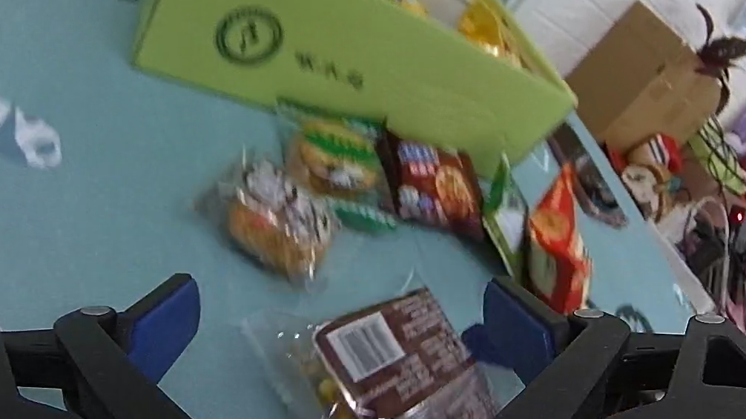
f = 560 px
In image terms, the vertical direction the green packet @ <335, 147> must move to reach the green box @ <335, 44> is up.
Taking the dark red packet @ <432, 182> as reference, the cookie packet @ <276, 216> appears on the left side in the photo.
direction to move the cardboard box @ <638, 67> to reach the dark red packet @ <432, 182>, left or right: left
